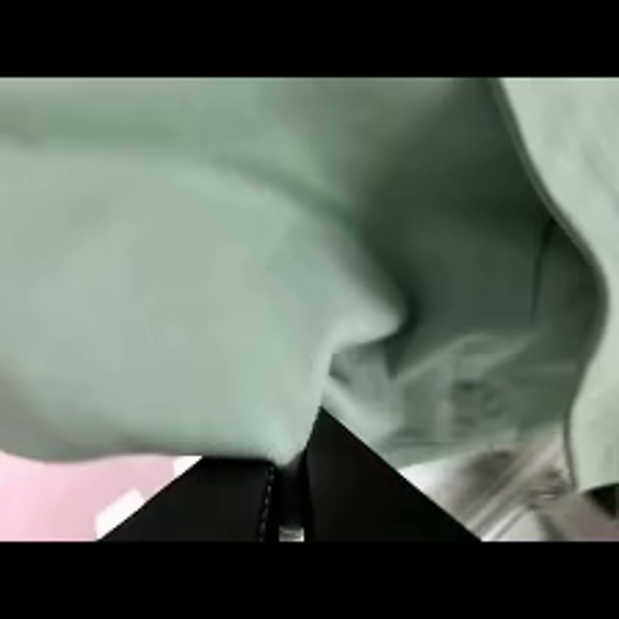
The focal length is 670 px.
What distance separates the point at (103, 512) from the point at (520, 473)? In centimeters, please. 29.1
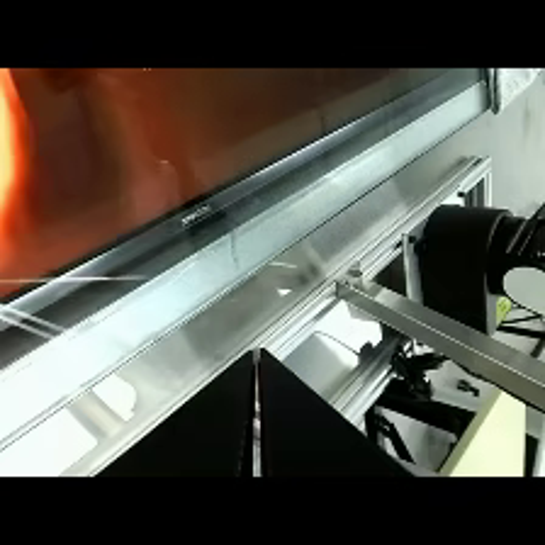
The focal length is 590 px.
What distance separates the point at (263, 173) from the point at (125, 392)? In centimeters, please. 18.8
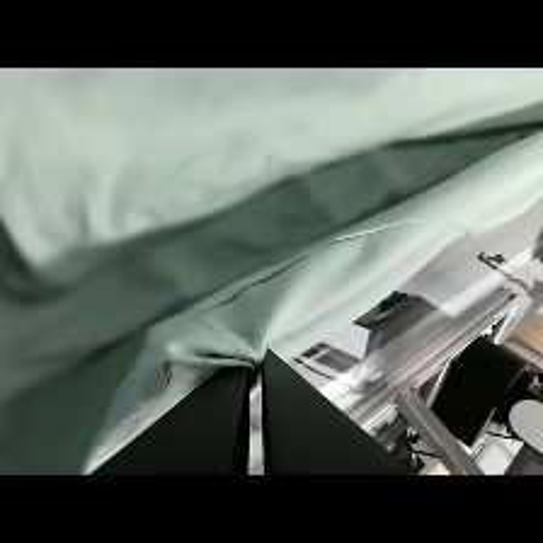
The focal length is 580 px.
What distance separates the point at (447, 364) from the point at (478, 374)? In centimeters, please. 4.4
